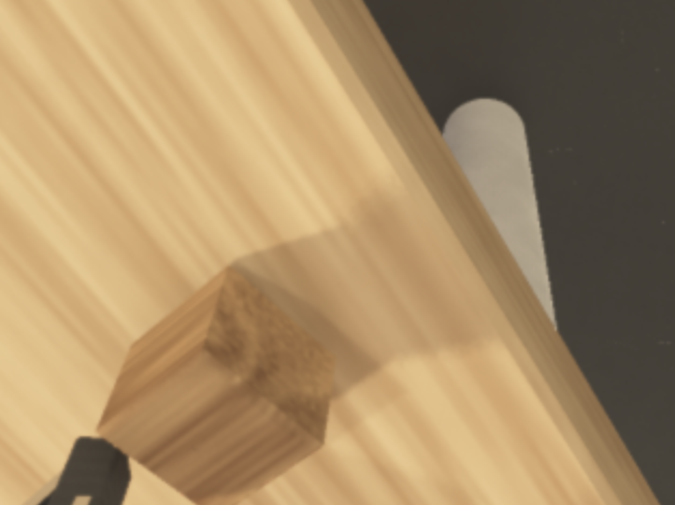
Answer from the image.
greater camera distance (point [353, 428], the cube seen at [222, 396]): Point [353, 428]
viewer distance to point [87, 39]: 0.134 m
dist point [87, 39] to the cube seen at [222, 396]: 0.050 m
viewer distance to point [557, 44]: 1.052 m
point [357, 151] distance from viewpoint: 0.139 m
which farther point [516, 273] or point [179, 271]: Point [516, 273]
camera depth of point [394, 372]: 0.159 m
